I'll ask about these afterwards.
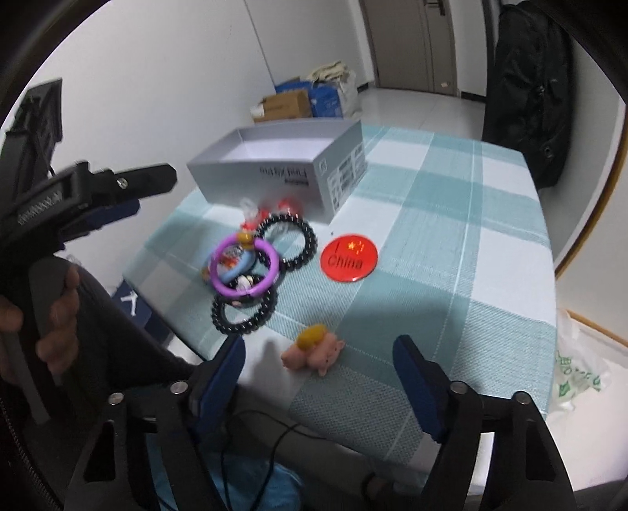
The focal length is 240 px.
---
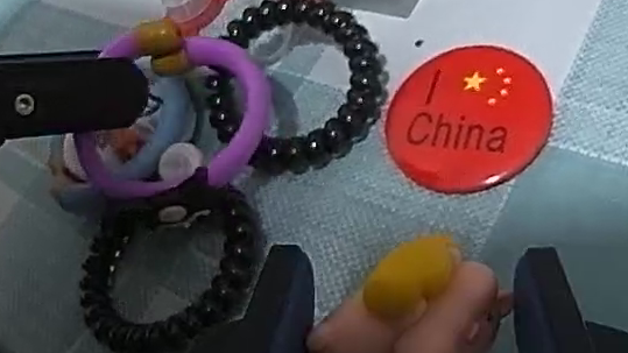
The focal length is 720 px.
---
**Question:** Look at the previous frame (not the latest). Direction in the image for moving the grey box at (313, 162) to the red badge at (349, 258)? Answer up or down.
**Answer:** down

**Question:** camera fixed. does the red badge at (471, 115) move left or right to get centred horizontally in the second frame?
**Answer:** left

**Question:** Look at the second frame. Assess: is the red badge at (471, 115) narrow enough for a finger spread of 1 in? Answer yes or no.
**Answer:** no

